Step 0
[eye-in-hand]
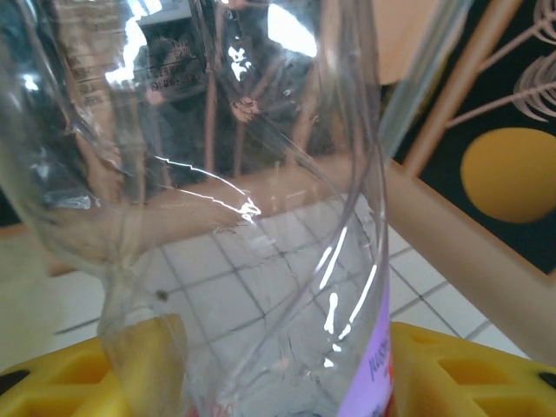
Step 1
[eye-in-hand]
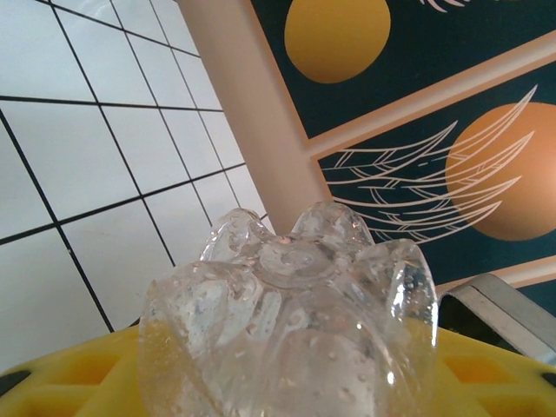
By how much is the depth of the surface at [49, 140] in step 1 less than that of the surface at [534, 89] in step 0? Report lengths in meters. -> 0.290m
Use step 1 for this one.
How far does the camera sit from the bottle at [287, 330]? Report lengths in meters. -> 0.059m
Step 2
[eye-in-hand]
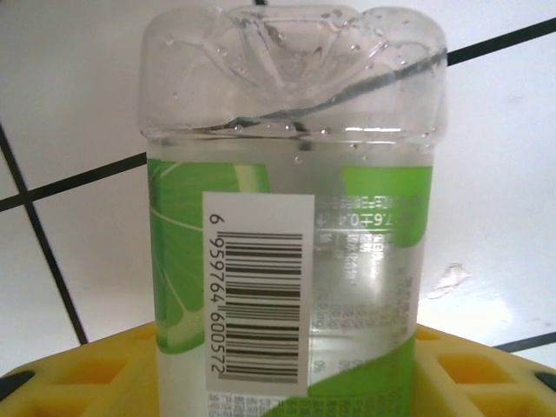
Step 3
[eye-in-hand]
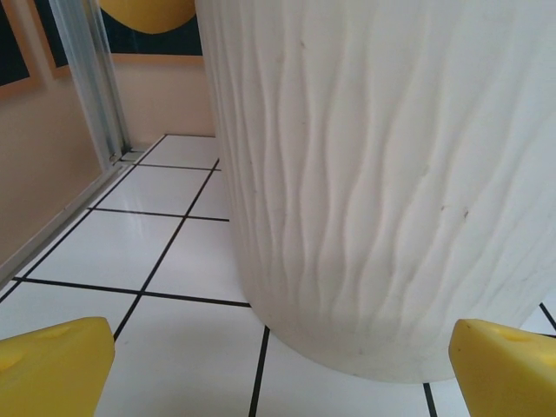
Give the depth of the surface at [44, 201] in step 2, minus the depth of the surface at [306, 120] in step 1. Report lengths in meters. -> -0.518m
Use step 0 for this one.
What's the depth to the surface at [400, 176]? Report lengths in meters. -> 0.815m
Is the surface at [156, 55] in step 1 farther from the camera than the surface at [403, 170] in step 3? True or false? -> true
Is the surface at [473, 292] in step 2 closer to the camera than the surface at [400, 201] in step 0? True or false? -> true
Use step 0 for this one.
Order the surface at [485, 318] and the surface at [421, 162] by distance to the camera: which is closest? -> the surface at [485, 318]
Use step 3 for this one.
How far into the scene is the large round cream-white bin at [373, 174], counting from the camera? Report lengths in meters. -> 0.129m
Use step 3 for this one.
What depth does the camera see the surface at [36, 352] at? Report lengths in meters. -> 0.070m
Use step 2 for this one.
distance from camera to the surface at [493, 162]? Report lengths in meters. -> 0.111m
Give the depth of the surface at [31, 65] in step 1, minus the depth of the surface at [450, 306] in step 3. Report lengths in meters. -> 0.125m
